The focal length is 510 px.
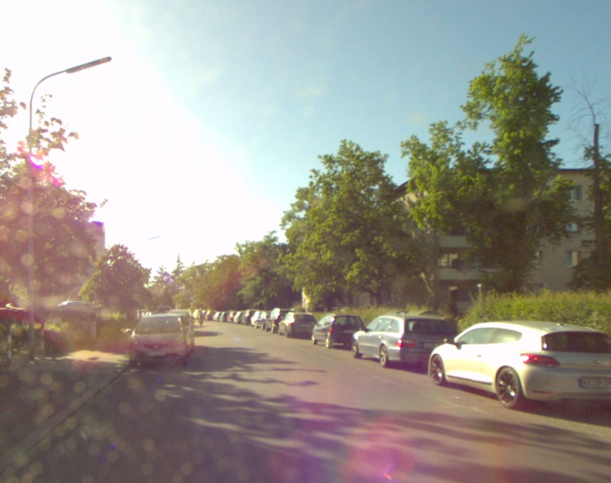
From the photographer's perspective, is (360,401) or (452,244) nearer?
(360,401)

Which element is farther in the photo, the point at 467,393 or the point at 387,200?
the point at 387,200

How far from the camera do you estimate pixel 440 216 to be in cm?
3704

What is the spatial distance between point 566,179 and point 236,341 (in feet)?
91.2

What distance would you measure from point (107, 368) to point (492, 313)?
1272 centimetres

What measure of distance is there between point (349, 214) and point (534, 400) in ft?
146

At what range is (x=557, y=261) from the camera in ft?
157

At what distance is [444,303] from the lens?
45.6m

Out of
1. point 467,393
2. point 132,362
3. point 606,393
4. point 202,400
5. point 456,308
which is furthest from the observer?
point 456,308

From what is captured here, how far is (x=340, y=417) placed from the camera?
7814 mm

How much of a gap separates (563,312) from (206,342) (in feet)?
49.7

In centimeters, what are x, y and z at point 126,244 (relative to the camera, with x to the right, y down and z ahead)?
(-1555, 19, 4228)

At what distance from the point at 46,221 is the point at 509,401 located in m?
18.0

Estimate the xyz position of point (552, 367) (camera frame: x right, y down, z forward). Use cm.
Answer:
(340, 184, 791)

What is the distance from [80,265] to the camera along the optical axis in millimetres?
29017

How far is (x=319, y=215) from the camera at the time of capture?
164ft

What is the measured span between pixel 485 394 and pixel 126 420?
237 inches

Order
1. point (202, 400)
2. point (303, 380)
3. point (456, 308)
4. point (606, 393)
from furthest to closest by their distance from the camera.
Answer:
point (456, 308) > point (303, 380) > point (202, 400) > point (606, 393)

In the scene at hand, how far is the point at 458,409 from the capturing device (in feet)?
29.4

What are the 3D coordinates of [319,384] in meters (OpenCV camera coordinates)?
(0.23, 3.11, 11.01)

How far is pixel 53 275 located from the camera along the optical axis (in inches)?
1081

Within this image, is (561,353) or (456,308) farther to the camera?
(456,308)

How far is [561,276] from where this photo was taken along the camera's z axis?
4784 centimetres
